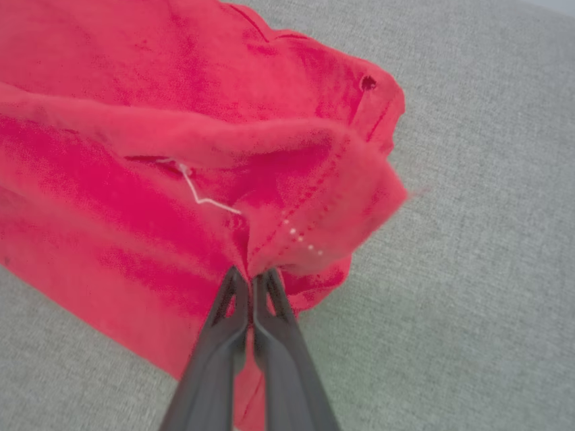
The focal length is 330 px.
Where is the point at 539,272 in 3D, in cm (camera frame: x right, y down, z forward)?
(13.1, 3.0, 19.1)

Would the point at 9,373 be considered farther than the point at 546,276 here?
No

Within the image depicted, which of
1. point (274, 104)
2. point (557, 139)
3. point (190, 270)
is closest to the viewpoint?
point (190, 270)

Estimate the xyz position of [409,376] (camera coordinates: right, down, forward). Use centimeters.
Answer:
(5.7, 7.7, 16.7)

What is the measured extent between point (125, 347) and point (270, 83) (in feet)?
0.52

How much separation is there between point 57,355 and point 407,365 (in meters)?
0.17

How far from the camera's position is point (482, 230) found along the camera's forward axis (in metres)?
0.19

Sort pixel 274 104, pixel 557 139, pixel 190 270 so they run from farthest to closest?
pixel 557 139
pixel 274 104
pixel 190 270

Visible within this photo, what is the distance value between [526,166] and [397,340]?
0.431 feet

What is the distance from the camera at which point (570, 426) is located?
169mm

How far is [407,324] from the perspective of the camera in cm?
17.3

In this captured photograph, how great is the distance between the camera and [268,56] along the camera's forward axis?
19.1 centimetres

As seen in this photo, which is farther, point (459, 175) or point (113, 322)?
point (459, 175)

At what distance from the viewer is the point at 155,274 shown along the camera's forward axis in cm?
15.1

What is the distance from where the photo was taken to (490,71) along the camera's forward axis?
238mm

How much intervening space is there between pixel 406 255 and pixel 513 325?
61mm

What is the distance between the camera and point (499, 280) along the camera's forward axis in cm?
18.6

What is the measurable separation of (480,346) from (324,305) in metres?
0.08

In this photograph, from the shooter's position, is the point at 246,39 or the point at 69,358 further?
the point at 246,39

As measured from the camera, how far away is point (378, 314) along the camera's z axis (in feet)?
0.57

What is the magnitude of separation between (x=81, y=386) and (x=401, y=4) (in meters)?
0.32

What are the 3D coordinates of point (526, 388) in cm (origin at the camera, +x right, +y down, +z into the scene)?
(11.4, 8.3, 17.2)

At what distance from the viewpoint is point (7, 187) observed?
142mm
